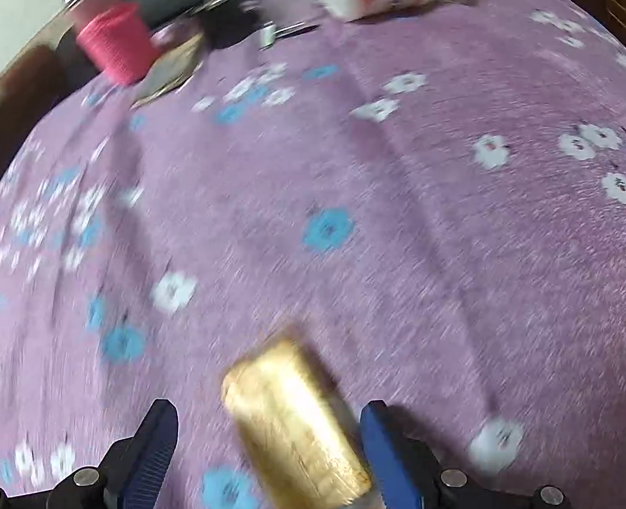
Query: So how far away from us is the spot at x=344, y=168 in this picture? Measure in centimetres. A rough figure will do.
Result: ~19 cm
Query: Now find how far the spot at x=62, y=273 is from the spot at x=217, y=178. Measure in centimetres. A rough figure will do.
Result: ~14 cm
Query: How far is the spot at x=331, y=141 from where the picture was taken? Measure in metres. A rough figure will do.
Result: ~0.20 m
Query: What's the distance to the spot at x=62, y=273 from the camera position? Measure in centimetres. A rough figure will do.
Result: ~22 cm
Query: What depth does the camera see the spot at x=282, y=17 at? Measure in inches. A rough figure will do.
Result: ~13 in
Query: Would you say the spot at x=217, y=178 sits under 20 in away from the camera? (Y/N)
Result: Y
